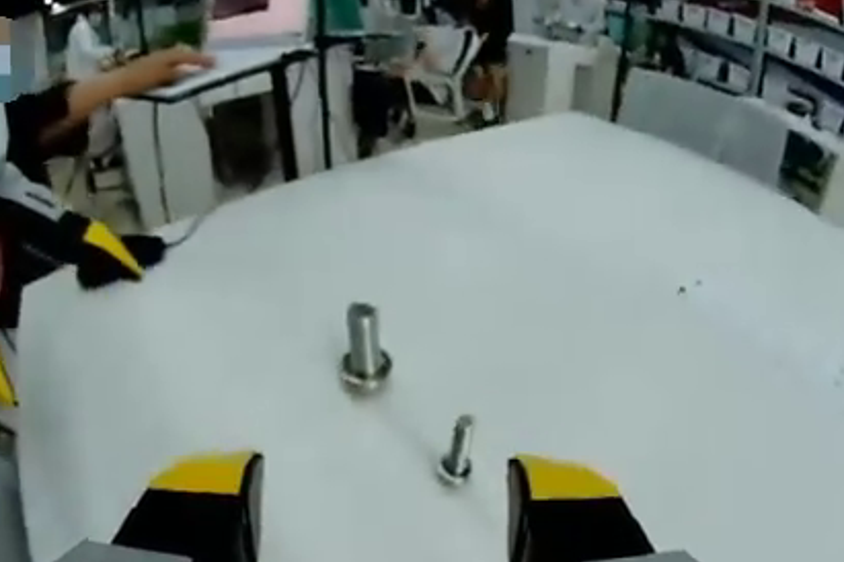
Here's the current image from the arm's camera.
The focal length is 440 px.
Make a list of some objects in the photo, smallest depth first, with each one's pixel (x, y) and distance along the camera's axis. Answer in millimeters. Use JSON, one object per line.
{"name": "silver metal bolt", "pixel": [454, 468], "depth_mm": 225}
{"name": "silver metal bolt", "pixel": [366, 366], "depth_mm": 285}
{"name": "white cabinet", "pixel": [545, 76], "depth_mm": 2489}

